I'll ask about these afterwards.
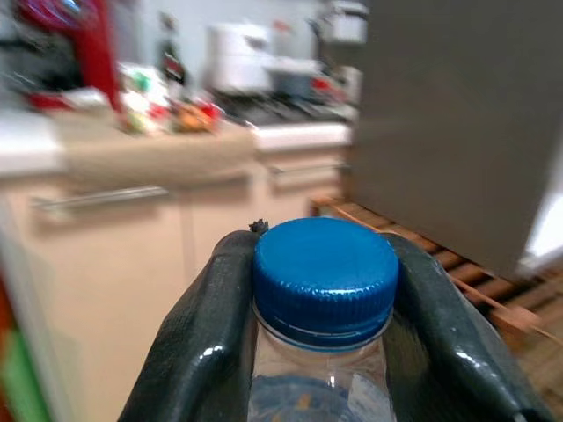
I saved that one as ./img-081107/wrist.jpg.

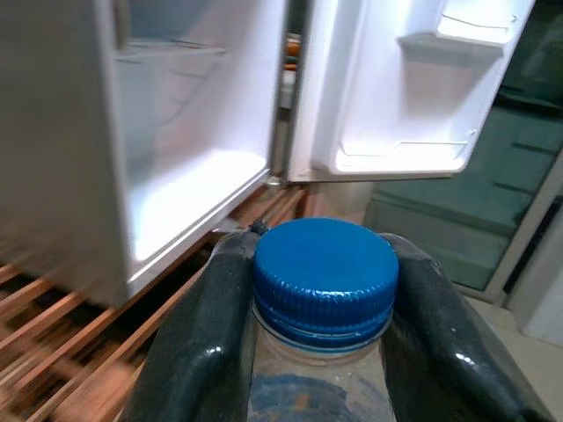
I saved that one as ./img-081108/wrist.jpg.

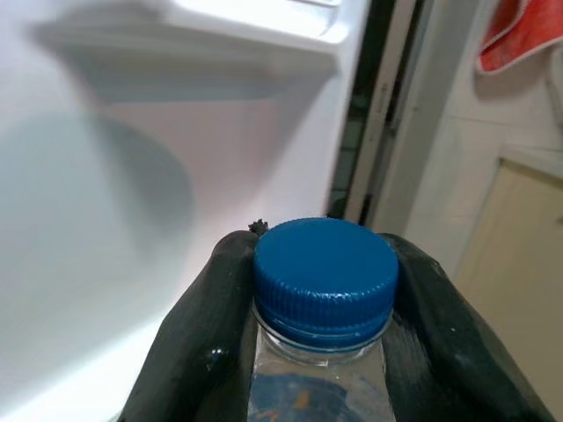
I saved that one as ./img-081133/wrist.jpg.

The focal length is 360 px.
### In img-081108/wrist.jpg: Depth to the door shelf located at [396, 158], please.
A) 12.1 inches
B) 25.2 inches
B

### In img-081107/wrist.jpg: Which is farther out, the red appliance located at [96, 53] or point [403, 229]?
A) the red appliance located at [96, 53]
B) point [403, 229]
A

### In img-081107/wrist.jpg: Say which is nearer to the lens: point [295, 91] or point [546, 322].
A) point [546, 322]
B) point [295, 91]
A

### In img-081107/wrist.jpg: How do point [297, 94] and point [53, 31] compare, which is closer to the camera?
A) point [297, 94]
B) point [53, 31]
B

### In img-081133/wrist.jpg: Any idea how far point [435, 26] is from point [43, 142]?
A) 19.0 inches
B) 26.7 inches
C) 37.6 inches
C

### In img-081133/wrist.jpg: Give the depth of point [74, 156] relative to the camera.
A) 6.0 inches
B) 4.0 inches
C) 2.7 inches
A

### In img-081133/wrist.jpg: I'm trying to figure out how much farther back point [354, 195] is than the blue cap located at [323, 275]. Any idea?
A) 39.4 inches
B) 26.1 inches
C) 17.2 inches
A

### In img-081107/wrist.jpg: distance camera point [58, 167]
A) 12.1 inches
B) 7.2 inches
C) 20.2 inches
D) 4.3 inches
C

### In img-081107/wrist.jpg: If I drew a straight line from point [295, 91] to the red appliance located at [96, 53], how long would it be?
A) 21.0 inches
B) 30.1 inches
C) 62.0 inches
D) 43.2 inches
A

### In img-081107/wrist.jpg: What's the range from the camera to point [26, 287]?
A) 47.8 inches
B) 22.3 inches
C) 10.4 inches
B

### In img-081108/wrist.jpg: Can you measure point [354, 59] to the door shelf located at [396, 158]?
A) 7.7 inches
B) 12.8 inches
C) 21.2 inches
A

